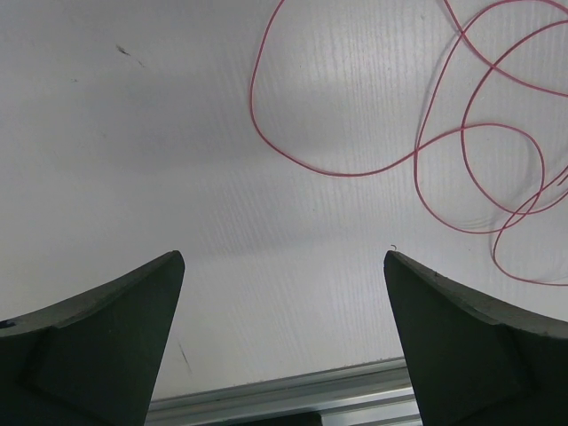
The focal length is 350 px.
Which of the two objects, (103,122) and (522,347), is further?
(103,122)

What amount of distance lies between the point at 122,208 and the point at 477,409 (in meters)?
0.22

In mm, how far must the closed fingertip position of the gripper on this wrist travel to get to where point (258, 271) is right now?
106

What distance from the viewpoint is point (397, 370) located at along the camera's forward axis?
30.5 cm

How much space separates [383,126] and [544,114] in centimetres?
9.7

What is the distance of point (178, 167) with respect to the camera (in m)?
0.22

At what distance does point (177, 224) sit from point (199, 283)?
0.05 metres

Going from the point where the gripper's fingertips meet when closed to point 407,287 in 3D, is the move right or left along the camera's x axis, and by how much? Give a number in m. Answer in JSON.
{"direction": "right", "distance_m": 0.048}

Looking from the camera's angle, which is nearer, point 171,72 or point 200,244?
point 171,72

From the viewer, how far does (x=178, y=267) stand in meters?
0.15

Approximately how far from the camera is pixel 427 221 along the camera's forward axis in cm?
23.5

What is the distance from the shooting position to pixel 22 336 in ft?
0.21

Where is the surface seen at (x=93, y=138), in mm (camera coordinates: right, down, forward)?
(-108, -51, 210)

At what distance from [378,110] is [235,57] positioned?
0.284 feet

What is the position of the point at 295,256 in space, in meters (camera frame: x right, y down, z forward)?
(0.014, 0.024, 0.248)

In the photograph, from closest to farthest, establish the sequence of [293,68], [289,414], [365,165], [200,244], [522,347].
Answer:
[522,347] → [293,68] → [365,165] → [200,244] → [289,414]

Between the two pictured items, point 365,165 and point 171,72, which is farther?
point 365,165

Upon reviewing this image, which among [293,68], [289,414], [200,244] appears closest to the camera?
[293,68]

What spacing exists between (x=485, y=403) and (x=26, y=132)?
254 millimetres

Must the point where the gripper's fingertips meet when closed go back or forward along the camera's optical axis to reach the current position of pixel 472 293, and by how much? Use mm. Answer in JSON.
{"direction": "back", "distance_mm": 55}

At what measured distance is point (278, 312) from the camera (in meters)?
0.27

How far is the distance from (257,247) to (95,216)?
0.360 feet

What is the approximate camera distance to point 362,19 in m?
0.18

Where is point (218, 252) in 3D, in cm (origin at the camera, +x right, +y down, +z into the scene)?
(-3.9, 2.1, 24.6)

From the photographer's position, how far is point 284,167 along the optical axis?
0.22 metres

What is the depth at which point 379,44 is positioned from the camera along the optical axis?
0.19 meters

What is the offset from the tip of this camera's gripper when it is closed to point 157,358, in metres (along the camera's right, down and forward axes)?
(-0.039, 0.031, -0.026)
